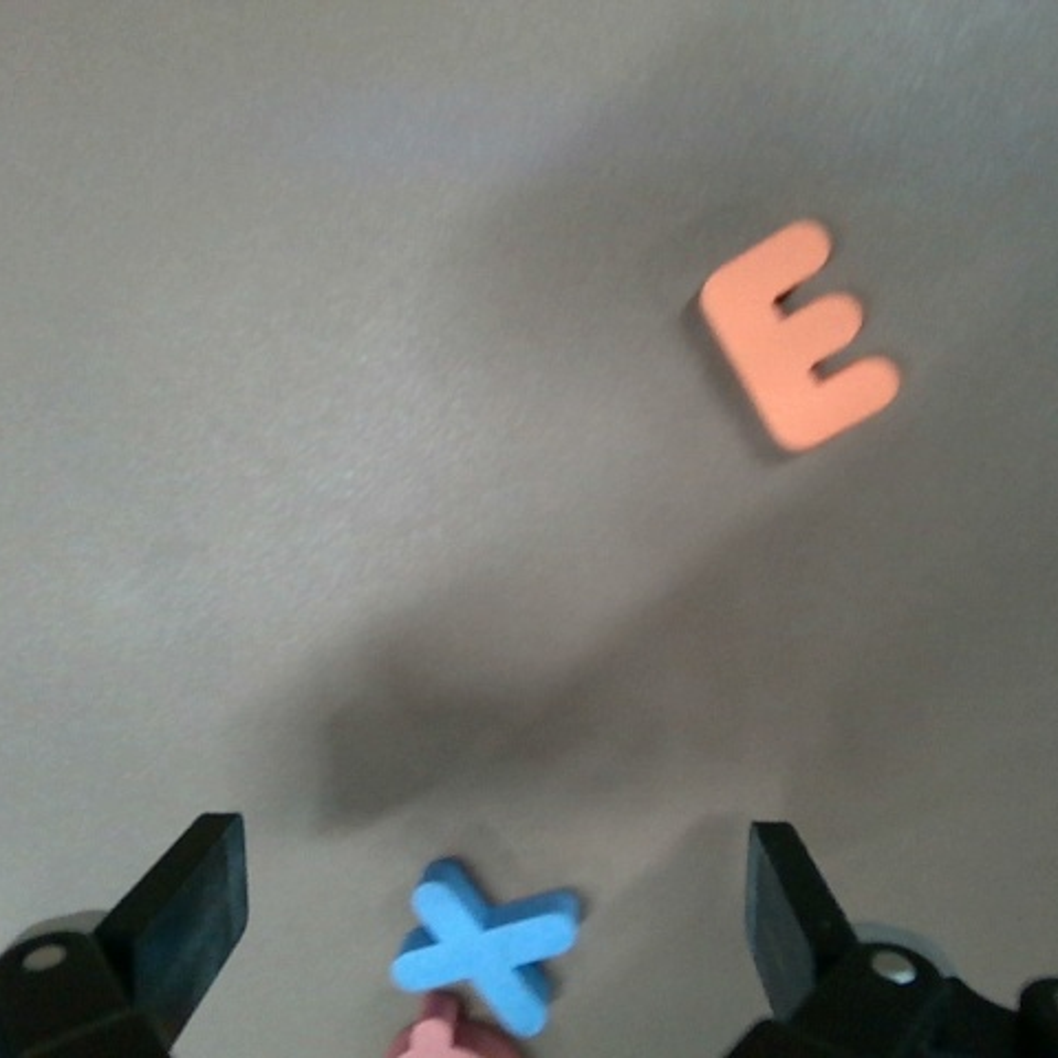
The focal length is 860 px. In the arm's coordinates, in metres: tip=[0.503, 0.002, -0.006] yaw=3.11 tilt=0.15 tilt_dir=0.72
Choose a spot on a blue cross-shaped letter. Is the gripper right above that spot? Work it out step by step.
Blue cross-shaped letter: pixel (472, 942)
Going straight down, the gripper lands at: (499, 856)
Gap right in the image ≈ -0.005 m
Gap up in the image ≈ -0.015 m
Image right, in the arm's axes = (cos(yaw), sin(yaw)) = (cos(3.11), sin(3.11)) = (-1.000, 0.032)
Image up, in the arm's axes = (-sin(yaw), cos(yaw)) = (-0.032, -1.000)
Move = gap right × image right + gap up × image up = -0.005 × (-1.000, 0.032) + (-0.015) × (-0.032, -1.000) = (0.005, 0.015) m
Target = tip + move = (0.503, 0.002) + (0.005, 0.015) = (0.508, 0.017) m
Distance to move = √(0.005² + 0.015²) = 0.016 m
Lined up (within 0.02 m)? 0.016 < 0.02, so yes
